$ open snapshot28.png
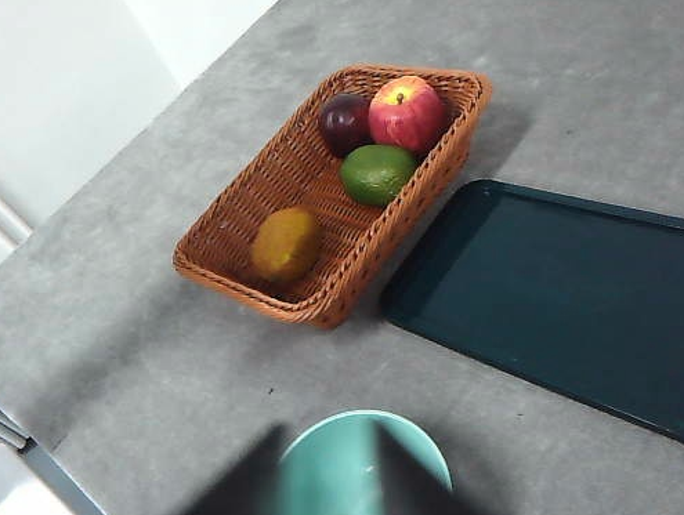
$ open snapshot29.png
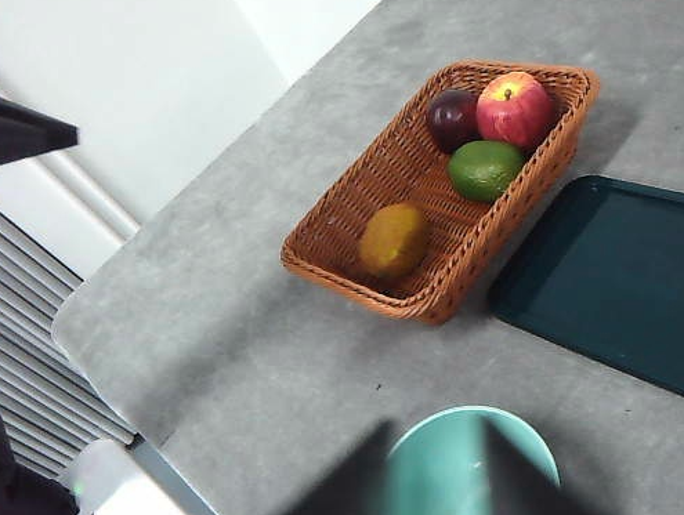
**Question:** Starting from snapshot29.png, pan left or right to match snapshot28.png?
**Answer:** right

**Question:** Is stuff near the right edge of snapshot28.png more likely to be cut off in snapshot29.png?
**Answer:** yes

